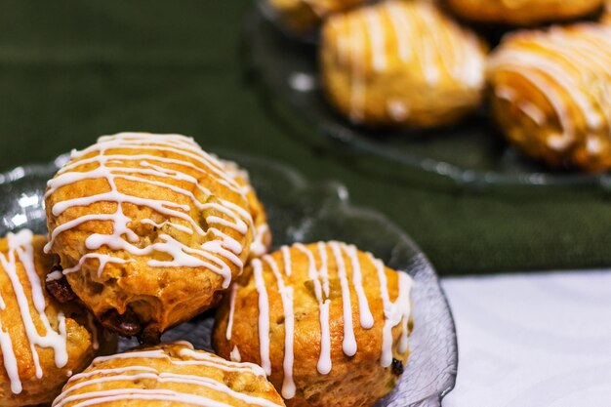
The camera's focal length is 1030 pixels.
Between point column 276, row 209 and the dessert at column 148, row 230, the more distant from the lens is point column 276, row 209.
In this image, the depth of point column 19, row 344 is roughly 345 millimetres.
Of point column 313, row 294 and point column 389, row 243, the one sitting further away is point column 389, row 243.
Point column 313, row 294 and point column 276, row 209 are 91 millimetres apart.
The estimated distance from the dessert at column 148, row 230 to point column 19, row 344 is 58 millimetres.
